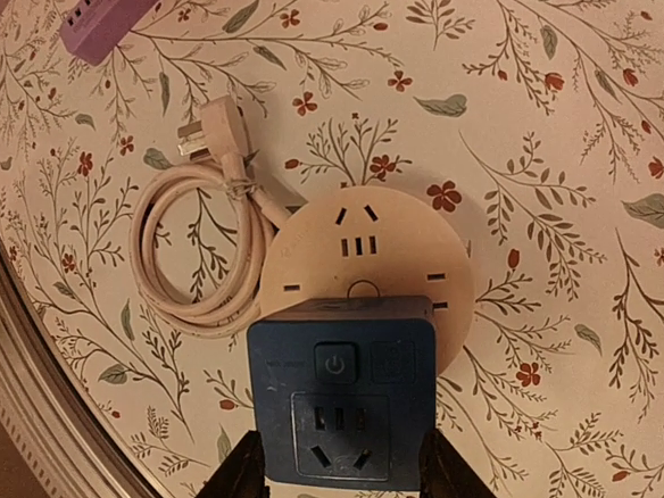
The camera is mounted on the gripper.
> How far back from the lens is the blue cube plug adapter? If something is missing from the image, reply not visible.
4.4 inches
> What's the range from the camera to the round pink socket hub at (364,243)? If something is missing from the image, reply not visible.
6.8 inches
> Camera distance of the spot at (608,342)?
6.7 inches
